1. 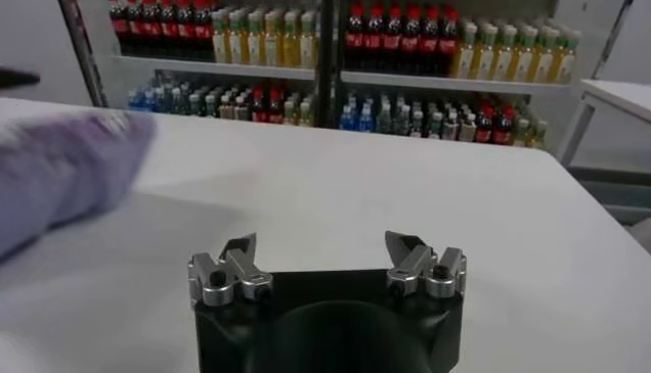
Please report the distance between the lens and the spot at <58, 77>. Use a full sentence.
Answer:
From where the picture was taken, the spot at <58, 77> is about 7.2 ft away.
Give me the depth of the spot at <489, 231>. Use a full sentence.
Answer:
The spot at <489, 231> has a depth from the camera of 1.3 ft.
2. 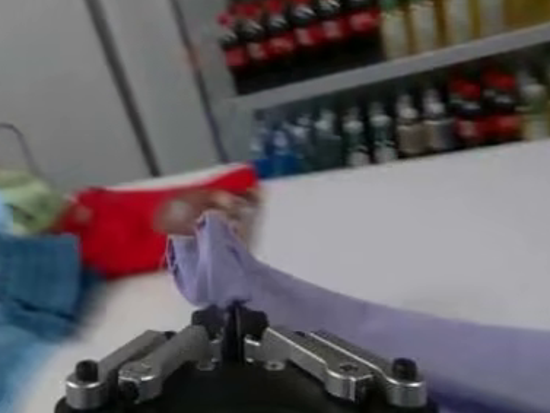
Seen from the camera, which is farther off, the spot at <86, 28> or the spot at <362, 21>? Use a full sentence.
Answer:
Of the two, the spot at <86, 28> and the spot at <362, 21>, the farther is the spot at <86, 28>.
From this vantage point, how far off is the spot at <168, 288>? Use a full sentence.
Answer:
The scene depth at the spot at <168, 288> is 1.6 ft.
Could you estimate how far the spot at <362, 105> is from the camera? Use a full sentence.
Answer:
The camera sees the spot at <362, 105> at a depth of 5.1 ft.
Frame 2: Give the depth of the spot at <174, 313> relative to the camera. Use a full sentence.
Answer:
Seen from the camera, the spot at <174, 313> lies at a depth of 1.5 ft.
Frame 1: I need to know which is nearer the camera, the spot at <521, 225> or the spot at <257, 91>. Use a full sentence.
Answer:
Comparing how far the spot at <521, 225> and the spot at <257, 91> are from the camera, the nearer is the spot at <521, 225>.
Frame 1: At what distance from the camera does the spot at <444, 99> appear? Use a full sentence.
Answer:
The camera sees the spot at <444, 99> at a depth of 5.1 ft.
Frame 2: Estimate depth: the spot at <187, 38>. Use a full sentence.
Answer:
The camera is separated from the spot at <187, 38> by 4.1 ft.
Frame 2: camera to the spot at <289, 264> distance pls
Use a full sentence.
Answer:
Relative to the camera, the spot at <289, 264> sits at a depth of 1.6 ft.
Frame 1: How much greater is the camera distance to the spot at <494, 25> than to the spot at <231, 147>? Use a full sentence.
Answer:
Measured from the camera, the spot at <494, 25> sits behind the spot at <231, 147> by 2.4 ft.
